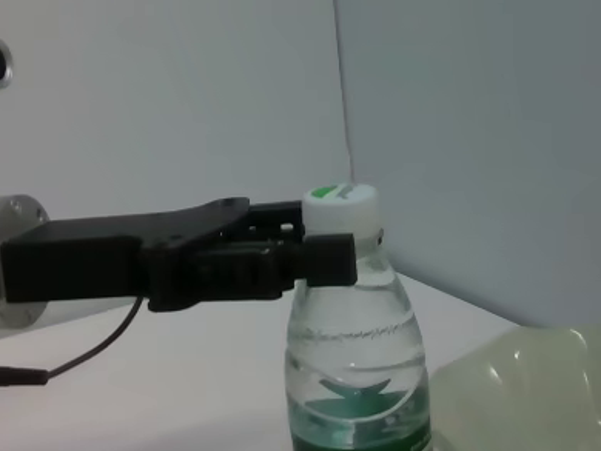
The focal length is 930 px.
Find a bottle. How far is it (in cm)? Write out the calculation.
Location: (352, 351)
Endpoints: (288, 326), (417, 319)
Apparent span = √((417 - 288)² + (326 - 319)²) = 129 px
Real span ≈ 5.4 cm
Distance = focal length × real span / apparent span = 930 × 5.4 / 129 = 38.9 cm
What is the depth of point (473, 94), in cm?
71.1
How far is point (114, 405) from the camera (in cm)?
62.0
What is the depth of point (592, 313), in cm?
62.6
